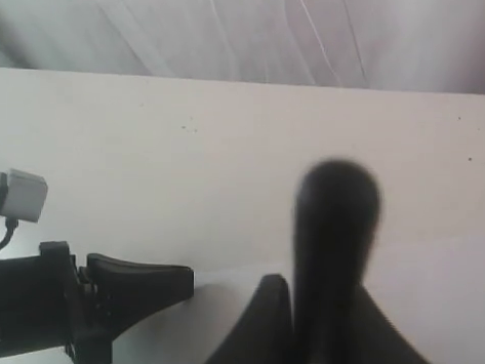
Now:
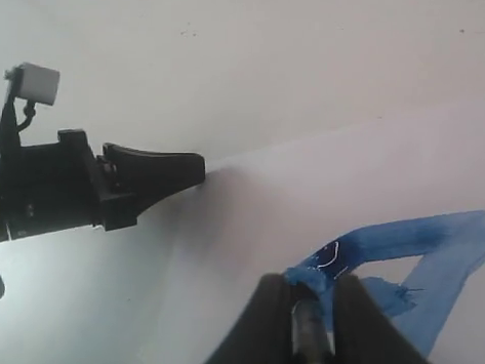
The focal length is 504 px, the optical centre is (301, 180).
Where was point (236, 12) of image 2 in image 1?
[240, 111]
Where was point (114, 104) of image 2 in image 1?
[106, 195]
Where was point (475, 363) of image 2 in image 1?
out of view
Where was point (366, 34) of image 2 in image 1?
[371, 150]
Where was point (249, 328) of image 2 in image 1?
on the gripper
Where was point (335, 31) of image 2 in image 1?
[339, 143]
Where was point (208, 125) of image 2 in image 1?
[201, 231]
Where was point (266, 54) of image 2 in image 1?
[267, 159]
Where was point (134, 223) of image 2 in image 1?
[109, 356]
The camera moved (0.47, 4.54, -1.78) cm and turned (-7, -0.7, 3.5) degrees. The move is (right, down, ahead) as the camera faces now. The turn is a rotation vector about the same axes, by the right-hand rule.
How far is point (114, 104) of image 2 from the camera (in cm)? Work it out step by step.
Same point in image 1: (106, 195)
Lens distortion: small
With the camera's turn undone = (106, 195) rotated by (7, 0.7, -3.5) degrees = (112, 145)
Disparity in y = 145 − 104 = 41 px
Pixels from centre = 145 − 180 = -35 px
Depth = (focal length × move down − pixels from centre × move ahead) ÷ disparity = (504 × 4.54 − (-35) × (-1.78)) ÷ 41 = (2288.16 − 62.3) ÷ 41 = 2225.86 ÷ 41 = 54.3 cm
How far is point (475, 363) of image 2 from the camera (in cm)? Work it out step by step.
Same point in image 1: out of view, so can't triangulate
Depth ≈ 26.2 cm
